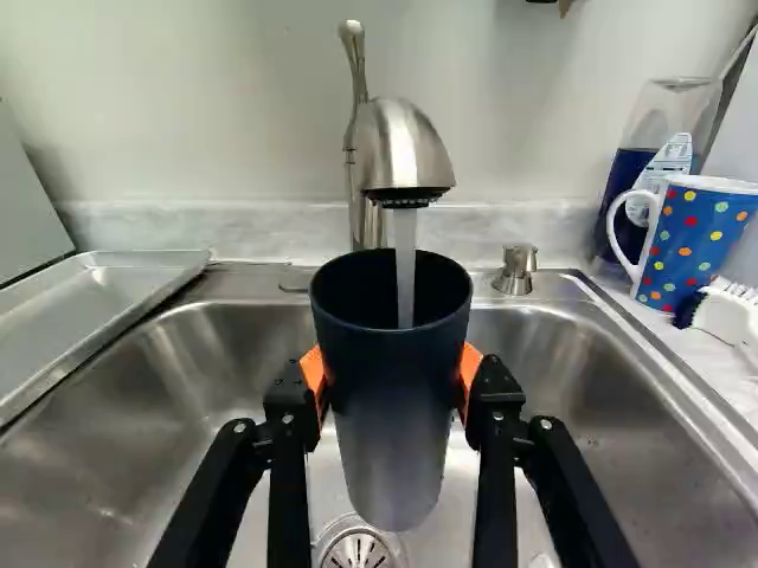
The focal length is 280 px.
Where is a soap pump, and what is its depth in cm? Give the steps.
Position in the image: (518, 271)
Edge pixels: (510, 295), (520, 244)
Size in pixels = sqrt((520 - 510)**2 + (295 - 244)**2) = 52 px
Physical size ~ 6.7 cm
Distance = focal length * physical size / size in pixels = 280 * 6.7 / 52 = 36.1 cm
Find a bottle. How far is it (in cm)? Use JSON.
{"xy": [653, 160], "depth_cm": 31.6}
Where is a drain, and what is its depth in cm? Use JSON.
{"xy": [357, 548], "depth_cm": 32.0}
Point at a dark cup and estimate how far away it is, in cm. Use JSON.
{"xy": [391, 415], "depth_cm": 11.7}
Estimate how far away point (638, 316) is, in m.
0.325
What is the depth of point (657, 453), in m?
0.231
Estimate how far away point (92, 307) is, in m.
0.359
